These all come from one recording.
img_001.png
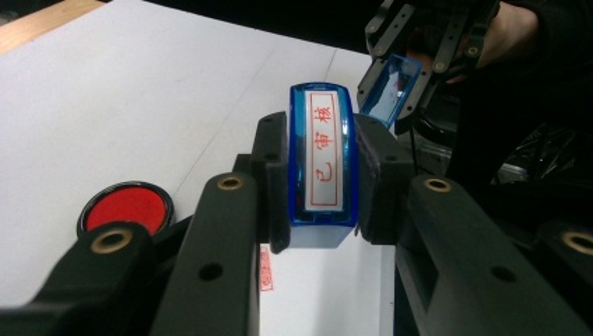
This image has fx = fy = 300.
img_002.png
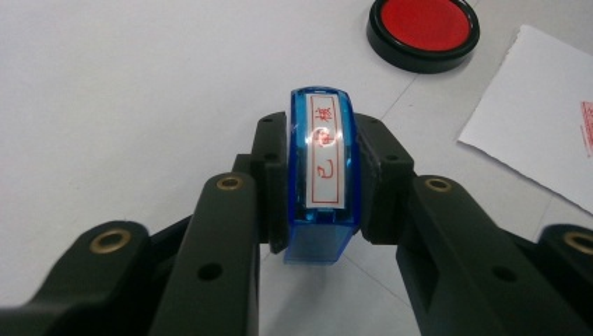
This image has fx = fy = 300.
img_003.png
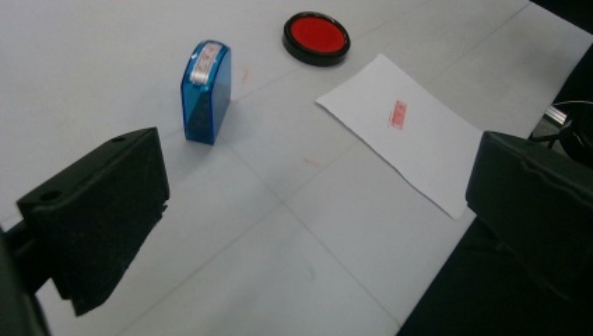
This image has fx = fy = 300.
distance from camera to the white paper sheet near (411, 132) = 27 cm.
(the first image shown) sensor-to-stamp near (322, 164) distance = 9 cm.
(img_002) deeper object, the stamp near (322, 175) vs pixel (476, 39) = Pixel (476, 39).
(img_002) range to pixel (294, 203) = 9 cm.
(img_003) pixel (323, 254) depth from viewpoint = 20 cm.
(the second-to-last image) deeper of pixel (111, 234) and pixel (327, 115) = Pixel (327, 115).
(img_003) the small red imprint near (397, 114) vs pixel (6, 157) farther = The small red imprint near (397, 114).
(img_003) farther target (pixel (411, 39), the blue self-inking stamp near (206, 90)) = Pixel (411, 39).
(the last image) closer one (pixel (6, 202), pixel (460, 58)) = Pixel (6, 202).
